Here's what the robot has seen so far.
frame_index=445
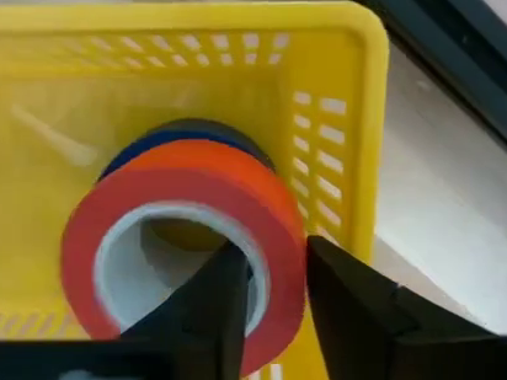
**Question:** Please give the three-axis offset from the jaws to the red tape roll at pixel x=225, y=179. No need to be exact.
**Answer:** The fingertips need to go 2 cm left, 3 cm up and 1 cm back.

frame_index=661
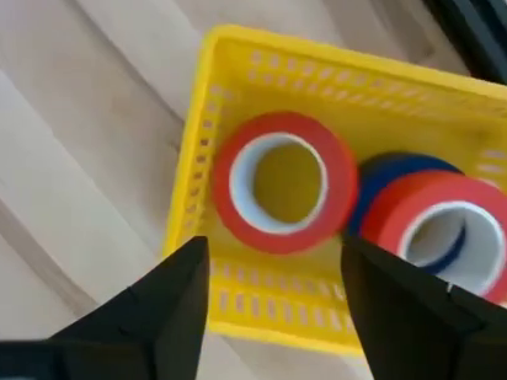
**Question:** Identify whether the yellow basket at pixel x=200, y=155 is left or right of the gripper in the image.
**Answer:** Should be left.

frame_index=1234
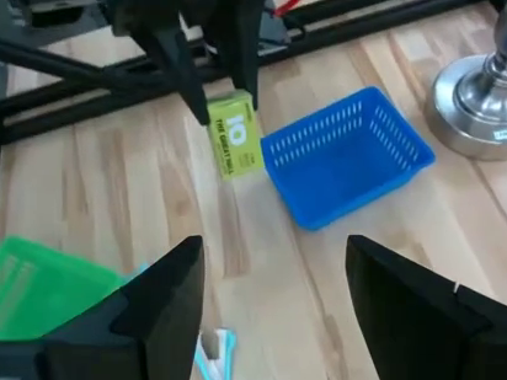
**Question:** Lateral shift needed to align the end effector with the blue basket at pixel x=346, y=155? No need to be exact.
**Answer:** 11 cm right to line up with the blue basket at pixel x=346, y=155.

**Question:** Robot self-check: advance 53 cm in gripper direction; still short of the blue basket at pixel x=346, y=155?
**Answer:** no

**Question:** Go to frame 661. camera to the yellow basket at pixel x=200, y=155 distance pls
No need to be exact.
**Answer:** About 16 cm.

